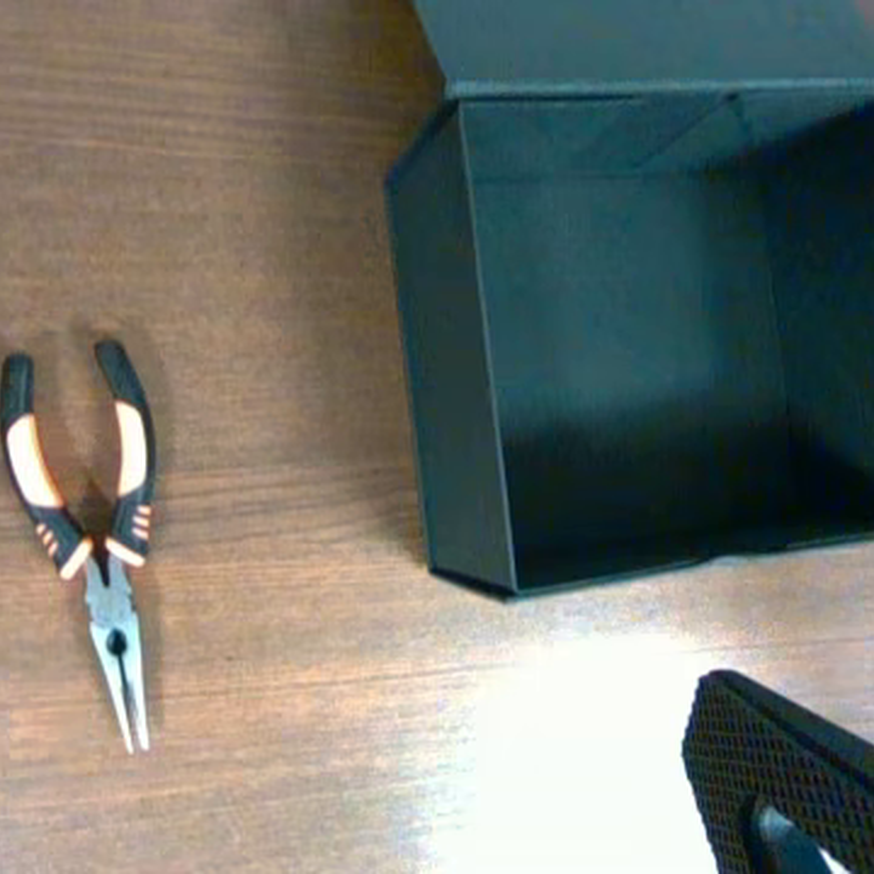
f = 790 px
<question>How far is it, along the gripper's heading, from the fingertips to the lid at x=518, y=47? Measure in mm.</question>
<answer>about 258 mm</answer>
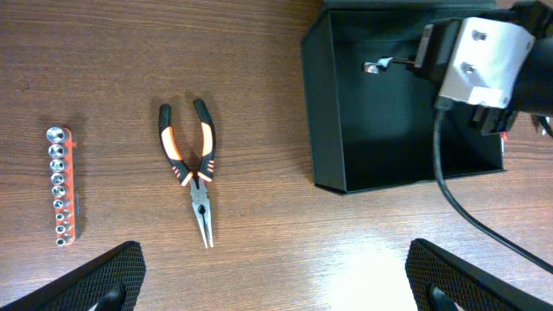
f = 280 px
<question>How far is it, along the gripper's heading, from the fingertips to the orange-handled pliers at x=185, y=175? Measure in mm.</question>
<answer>about 190 mm</answer>
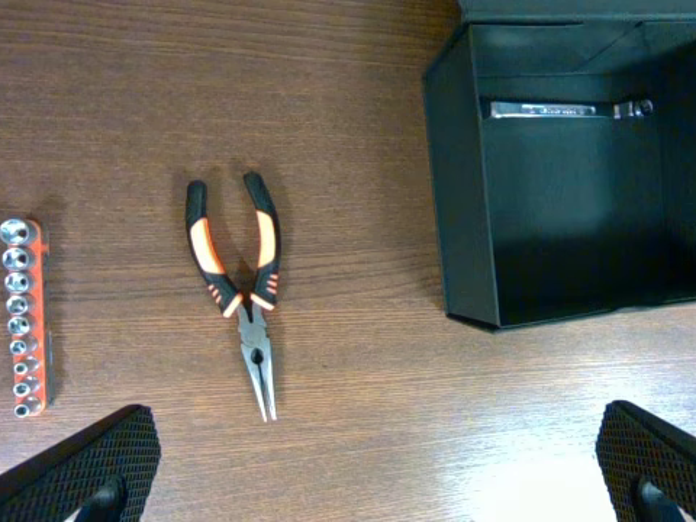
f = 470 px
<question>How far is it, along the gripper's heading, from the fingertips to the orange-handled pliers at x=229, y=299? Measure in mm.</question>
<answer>about 190 mm</answer>
